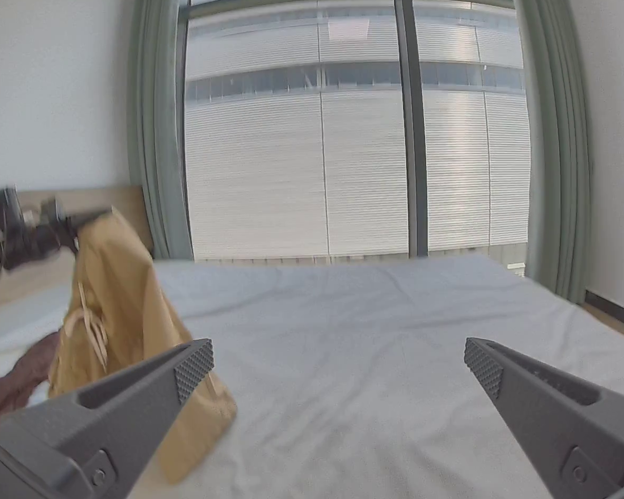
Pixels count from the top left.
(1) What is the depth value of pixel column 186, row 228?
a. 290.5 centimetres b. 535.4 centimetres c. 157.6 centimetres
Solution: c
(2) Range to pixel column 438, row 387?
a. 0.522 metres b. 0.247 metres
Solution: a
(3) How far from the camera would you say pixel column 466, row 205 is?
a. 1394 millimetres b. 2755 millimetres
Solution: a
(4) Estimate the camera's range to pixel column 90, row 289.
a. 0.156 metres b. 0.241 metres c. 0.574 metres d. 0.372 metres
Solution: d
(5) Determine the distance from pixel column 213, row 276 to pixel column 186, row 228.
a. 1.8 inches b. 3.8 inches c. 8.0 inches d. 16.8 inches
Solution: d
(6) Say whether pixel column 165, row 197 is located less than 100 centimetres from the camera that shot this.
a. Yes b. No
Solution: b
